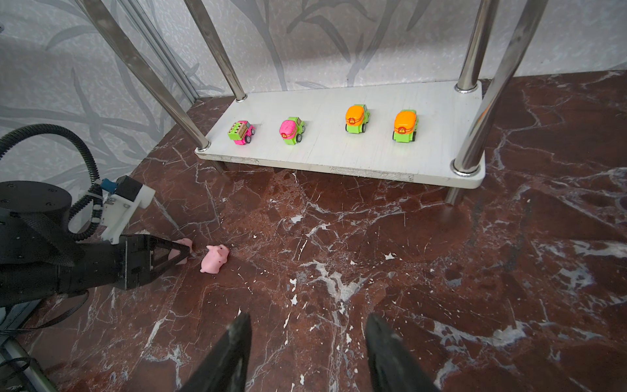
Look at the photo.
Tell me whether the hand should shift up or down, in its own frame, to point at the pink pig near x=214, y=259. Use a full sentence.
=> In the gripper's own frame, the vertical direction toward the pink pig near x=214, y=259 is down.
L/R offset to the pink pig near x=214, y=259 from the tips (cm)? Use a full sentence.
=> The arm's lateral step to align the jaws with the pink pig near x=214, y=259 is 14.1 cm left.
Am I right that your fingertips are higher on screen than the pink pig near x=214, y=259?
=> No.
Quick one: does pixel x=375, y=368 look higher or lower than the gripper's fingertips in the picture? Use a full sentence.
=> In the picture, pixel x=375, y=368 appears lower than the gripper's fingertips.
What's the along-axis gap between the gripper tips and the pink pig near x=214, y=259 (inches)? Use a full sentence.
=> Only counting the approach direction, the pink pig near x=214, y=259 is forward of the fingertip plane by 8.4 in.
